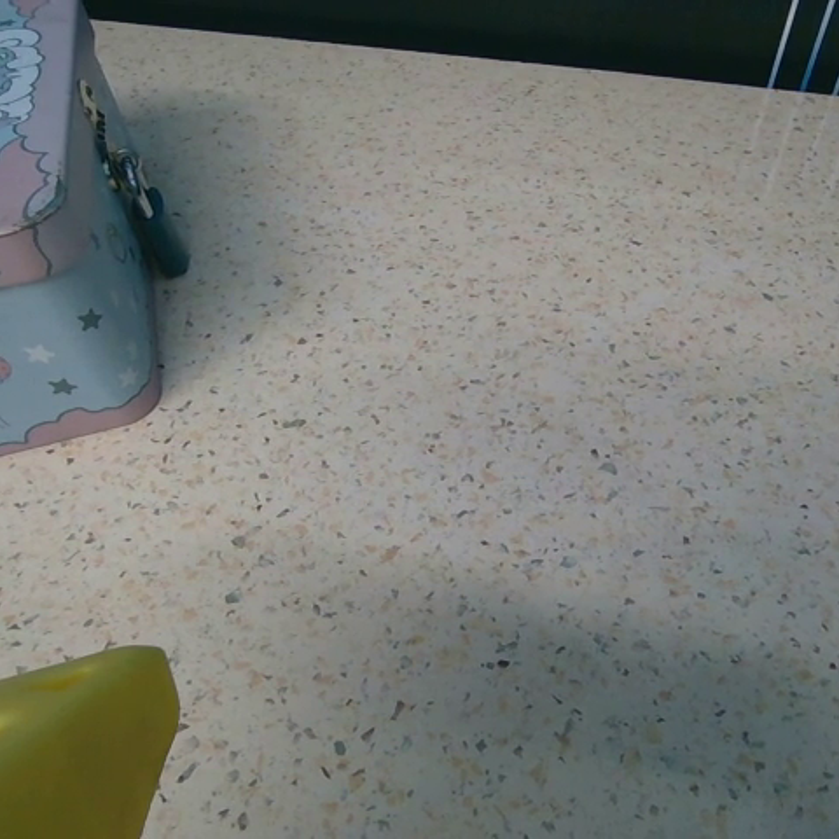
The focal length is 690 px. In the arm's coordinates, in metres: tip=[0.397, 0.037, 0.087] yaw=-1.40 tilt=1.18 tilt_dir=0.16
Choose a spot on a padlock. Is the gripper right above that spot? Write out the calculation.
Padlock: at (165, 242)
Spot straight below the gripper: (502, 811)
Error right in the image ≈ -0.129 m
Error up in the image ≈ 0.190 m
Image right, in the arm's axes = (cos(yaw), sin(yaw)) = (cos(-1.40), sin(-1.40)) = (0.170, -0.985)
Image up, in the arm's axes = (-sin(yaw), cos(yaw)) = (0.985, 0.170)
Move = error right × image right + error up × image up = -0.129 × (0.170, -0.985) + 0.190 × (0.985, 0.170) = (0.165, 0.159) m
New position = tip + move = (0.397, 0.037) + (0.165, 0.159) = (0.562, 0.196) m
Length of the move = √(0.165² + 0.159²) = 0.229 m
Lined up (within 0.02 m)? 0.229 ≥ 0.02, so no
